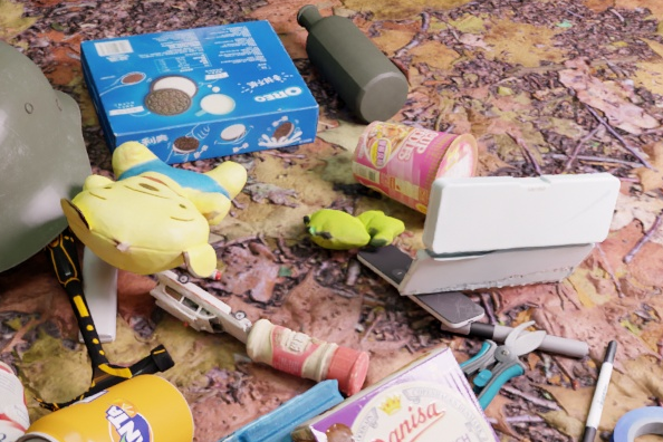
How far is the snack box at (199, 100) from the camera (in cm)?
119.3
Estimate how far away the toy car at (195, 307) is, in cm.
96.3
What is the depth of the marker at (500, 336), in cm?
97.5
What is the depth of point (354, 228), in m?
1.036
